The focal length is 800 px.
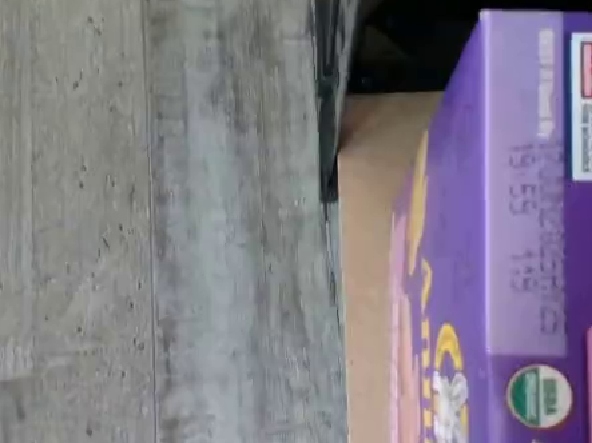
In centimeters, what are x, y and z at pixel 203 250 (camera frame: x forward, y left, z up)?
(40.3, 4.6, -1.4)

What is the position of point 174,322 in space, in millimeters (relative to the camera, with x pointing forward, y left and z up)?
(396, 59, -49)

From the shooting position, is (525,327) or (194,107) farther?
(194,107)

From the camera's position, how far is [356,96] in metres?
0.340

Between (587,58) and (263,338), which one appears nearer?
(587,58)

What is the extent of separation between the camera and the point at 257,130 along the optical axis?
1.358ft

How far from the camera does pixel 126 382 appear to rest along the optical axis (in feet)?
1.281

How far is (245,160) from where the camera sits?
411 millimetres

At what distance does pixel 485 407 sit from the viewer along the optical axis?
0.125 m

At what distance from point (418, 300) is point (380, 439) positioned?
13.7cm

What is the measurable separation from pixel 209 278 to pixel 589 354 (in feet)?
0.957

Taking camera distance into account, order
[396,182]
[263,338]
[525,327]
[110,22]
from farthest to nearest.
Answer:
[110,22], [263,338], [396,182], [525,327]

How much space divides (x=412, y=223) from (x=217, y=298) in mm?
196

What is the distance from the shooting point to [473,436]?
0.132 metres

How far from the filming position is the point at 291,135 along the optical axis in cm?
41.4

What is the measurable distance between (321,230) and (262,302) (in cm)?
4.7

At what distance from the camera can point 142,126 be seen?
413 millimetres

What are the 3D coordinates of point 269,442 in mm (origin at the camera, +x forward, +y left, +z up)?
(386, 13, -107)

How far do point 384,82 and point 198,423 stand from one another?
184 millimetres

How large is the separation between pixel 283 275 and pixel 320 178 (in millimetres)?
53

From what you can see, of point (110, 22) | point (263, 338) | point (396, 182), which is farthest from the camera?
point (110, 22)

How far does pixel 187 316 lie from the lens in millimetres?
397

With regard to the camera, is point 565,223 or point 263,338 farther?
point 263,338
